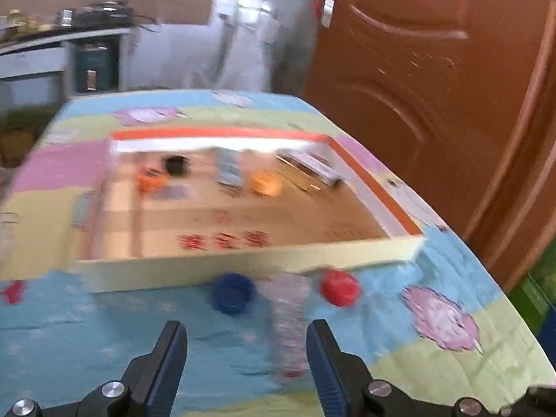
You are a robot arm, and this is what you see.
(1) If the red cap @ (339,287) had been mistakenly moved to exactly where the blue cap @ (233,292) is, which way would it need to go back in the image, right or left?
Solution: right
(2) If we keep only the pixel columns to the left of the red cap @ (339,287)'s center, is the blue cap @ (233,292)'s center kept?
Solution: yes
